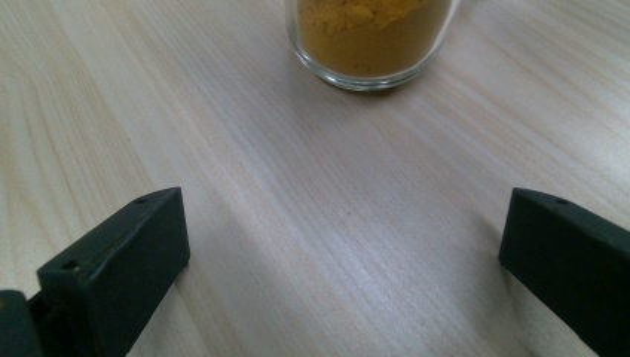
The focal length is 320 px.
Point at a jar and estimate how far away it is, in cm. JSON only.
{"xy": [366, 42], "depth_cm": 14.4}
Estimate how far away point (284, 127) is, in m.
0.163
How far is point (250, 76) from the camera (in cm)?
17.8
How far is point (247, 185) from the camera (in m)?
0.151
